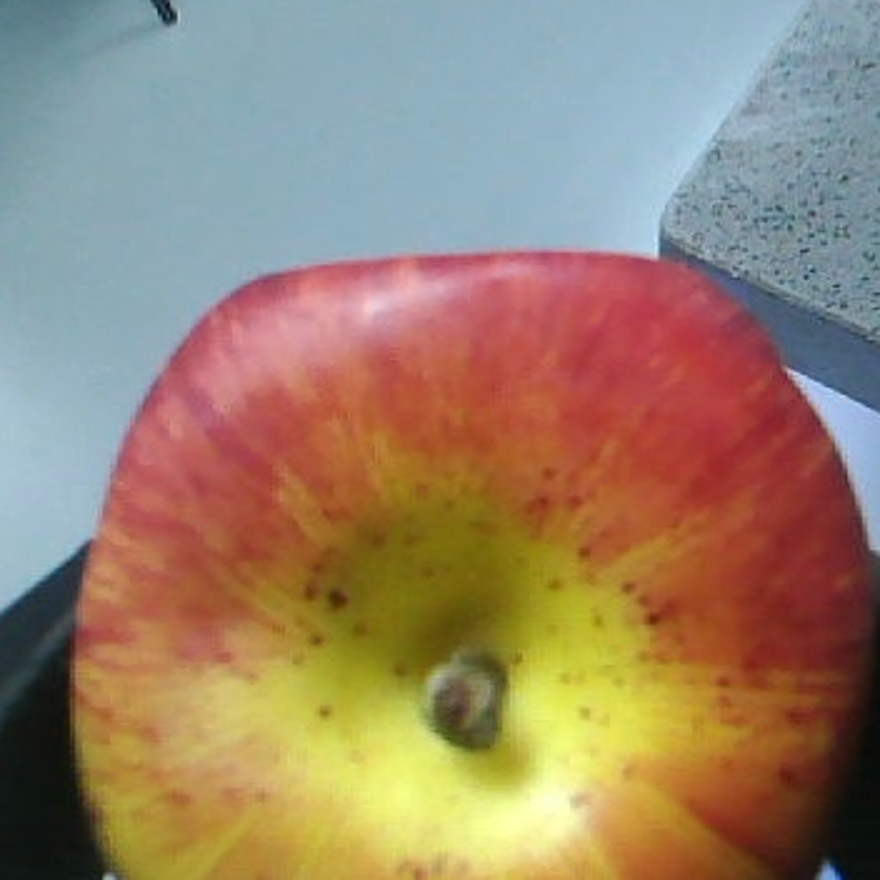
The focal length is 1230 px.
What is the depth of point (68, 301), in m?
1.412
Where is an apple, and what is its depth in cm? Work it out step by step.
Pixel: (476, 633)
Edge pixels: (78, 608), (871, 608)
Apparent size = 871 - 78 = 793 px
Physical size: about 6.0 cm
Depth = focal length * physical size / apparent size = 1230 * 6.0 / 793 = 9.3 cm
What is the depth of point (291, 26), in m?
1.583
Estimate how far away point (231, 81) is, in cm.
154.6
